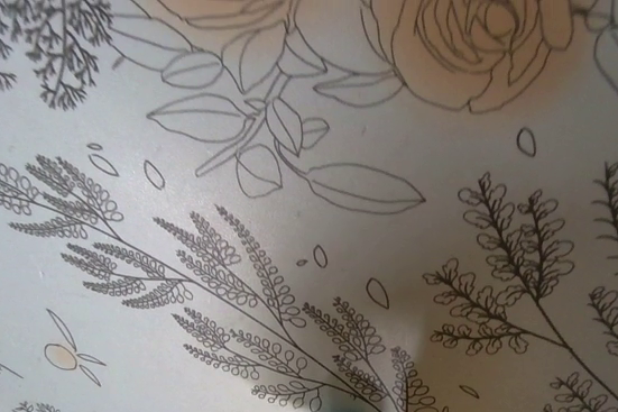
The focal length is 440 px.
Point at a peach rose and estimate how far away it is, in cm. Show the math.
Position in the image: (459, 52)
Edges: (386, 55), (547, 55)
Apparent span = 547 − 386 = 161 px
Physical span ≈ 2.4 cm
Depth = focal length × physical span ÷ apparent span = 440 × 2.4 ÷ 161 = 6.6 cm
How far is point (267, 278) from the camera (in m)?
0.087
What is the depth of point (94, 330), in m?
0.101
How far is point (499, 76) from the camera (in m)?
0.065
